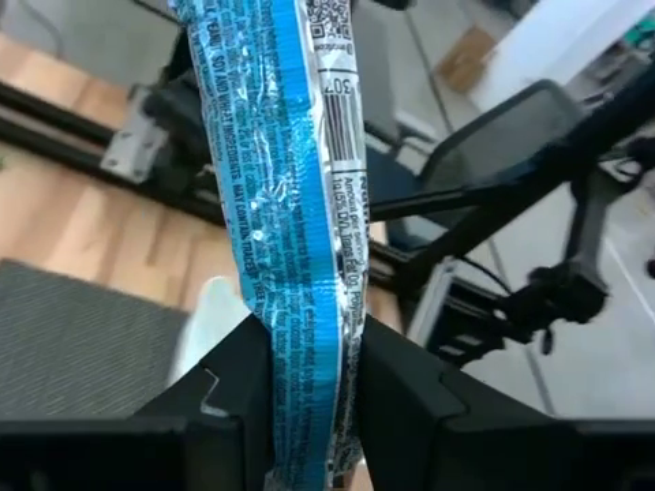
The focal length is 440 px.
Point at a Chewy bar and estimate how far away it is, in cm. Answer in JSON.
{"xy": [272, 45], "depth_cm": 7.9}
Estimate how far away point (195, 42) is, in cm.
8.4
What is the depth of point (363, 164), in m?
0.09
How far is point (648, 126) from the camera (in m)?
0.42
